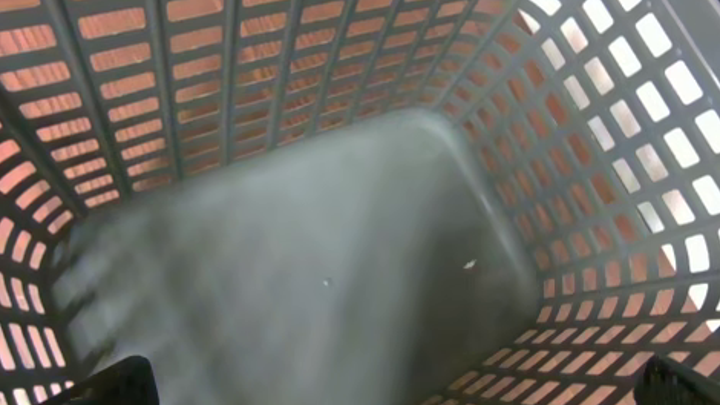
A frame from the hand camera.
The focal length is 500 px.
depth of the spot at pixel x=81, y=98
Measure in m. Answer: 0.267 m
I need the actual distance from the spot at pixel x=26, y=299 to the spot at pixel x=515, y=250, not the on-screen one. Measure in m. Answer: 0.377 m
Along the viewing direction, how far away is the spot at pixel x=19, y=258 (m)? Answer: 0.312 m
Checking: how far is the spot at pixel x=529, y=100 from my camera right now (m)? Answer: 0.403 m
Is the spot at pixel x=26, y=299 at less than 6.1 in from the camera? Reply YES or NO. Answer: NO
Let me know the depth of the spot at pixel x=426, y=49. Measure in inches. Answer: 15.6 in
